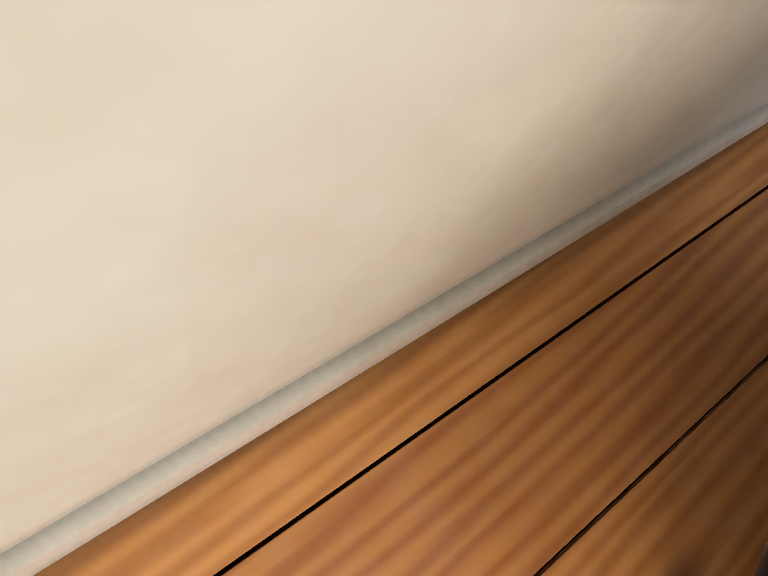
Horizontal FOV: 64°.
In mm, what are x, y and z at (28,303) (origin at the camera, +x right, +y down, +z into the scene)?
(-163, 7, 282)

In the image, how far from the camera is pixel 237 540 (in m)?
0.805

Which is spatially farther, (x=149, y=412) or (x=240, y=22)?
(x=149, y=412)

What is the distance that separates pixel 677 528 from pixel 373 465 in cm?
49.5

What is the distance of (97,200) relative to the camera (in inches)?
9.77

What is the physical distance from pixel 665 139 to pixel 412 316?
484 millimetres

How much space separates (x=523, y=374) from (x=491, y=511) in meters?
0.228

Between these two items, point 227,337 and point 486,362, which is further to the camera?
point 486,362

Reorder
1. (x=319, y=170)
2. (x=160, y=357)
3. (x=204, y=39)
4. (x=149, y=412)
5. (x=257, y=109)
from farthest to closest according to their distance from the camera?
(x=149, y=412)
(x=160, y=357)
(x=319, y=170)
(x=257, y=109)
(x=204, y=39)

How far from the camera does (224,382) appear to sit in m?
0.609

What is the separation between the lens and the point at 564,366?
104.4cm

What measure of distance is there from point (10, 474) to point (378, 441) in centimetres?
52.9

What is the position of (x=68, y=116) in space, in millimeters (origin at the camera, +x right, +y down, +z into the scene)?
(-104, -56, 202)

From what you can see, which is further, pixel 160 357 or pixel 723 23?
pixel 723 23

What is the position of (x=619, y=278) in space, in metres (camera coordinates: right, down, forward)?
(0.442, -0.018, 1.156)

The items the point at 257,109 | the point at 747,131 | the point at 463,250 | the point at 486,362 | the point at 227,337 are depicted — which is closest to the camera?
the point at 257,109

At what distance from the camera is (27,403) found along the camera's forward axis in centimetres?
37.3

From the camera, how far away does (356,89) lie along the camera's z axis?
0.294 metres

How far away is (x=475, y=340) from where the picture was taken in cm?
102.1

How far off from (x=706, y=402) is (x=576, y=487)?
31.9cm

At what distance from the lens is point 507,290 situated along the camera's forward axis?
3.541 feet

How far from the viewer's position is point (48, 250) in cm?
25.7

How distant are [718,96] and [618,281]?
14.41 inches
